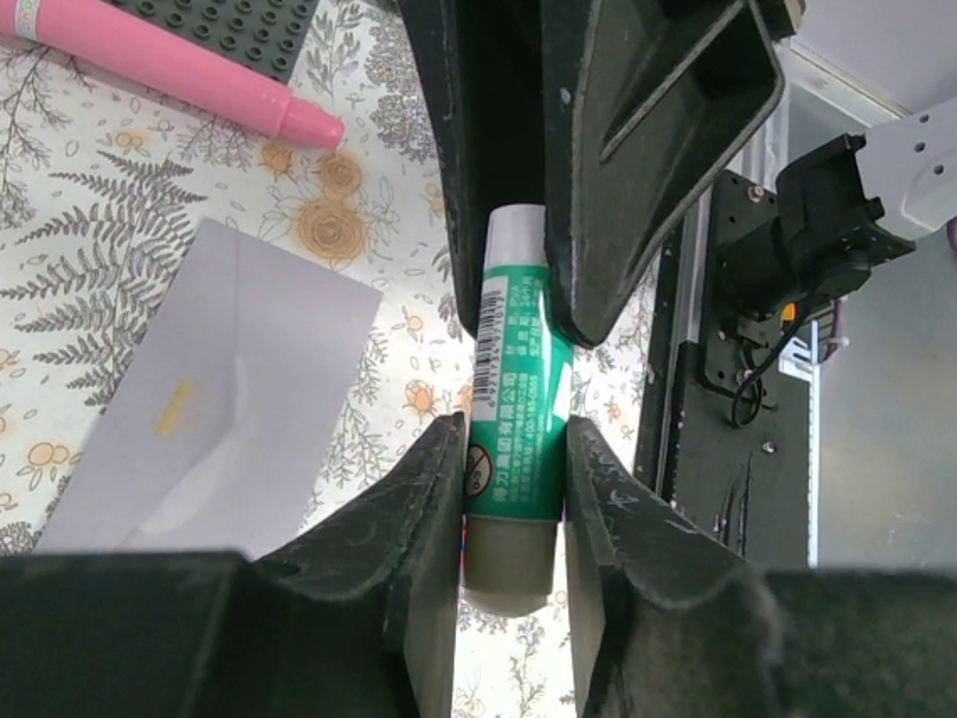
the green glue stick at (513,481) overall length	76 mm
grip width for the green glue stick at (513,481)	18 mm
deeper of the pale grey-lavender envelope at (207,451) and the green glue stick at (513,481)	the pale grey-lavender envelope
